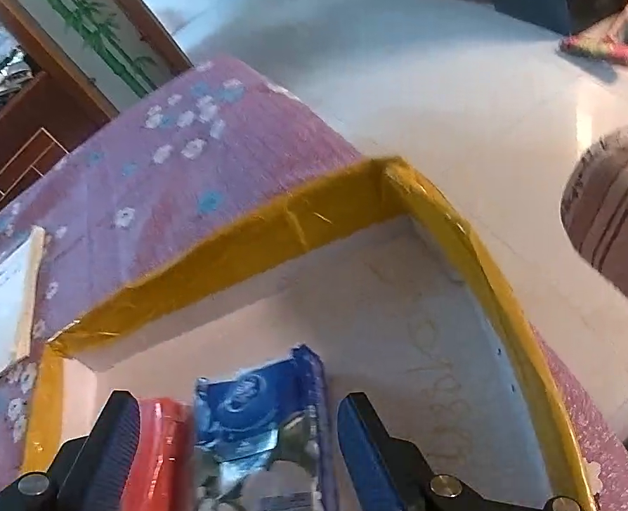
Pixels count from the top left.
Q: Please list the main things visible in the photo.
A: Gripper jaws, open box, blue packet, red object, floral cloth, floor.
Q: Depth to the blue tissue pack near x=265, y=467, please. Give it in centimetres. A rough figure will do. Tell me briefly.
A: That's 13 cm.
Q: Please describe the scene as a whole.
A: An open box with yellow tape along its rims rests on a purplish-pink floral cloth, and a blue packet and a red object lie inside it. Two dark gripper jaws reach in from the bottom edge of the view. A pale, shiny floor and a panel with a green bamboo design are visible in the background.
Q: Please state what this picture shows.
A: The picture shows a gripper with dark jaws positioned over a yellow-edged open box that holds a blue packet and a red object.
